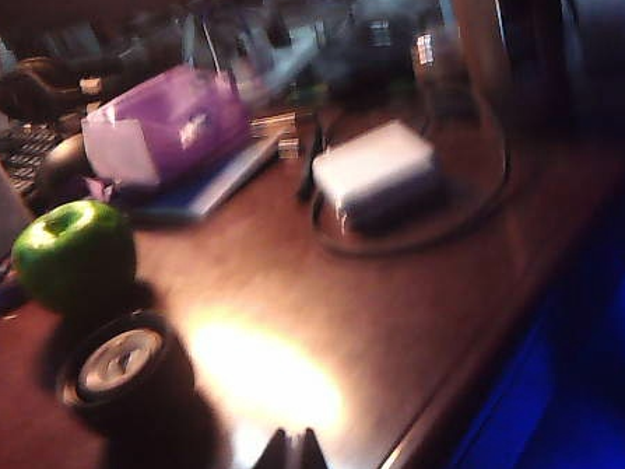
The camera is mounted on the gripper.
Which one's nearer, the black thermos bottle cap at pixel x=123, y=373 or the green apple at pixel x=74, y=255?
the black thermos bottle cap
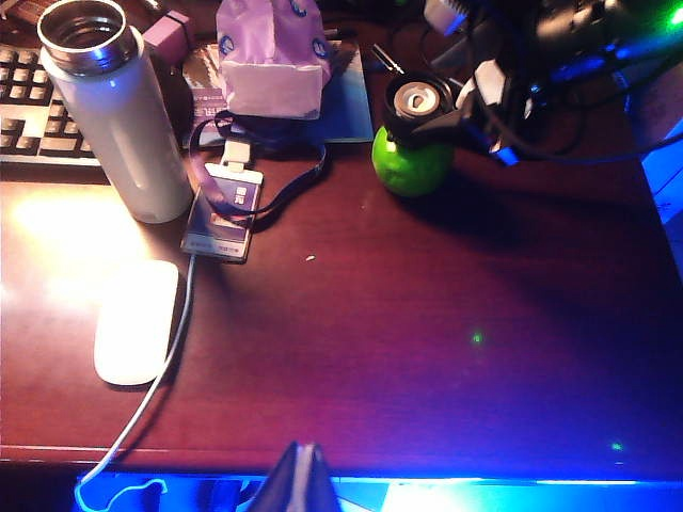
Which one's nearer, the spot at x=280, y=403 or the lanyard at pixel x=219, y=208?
the spot at x=280, y=403
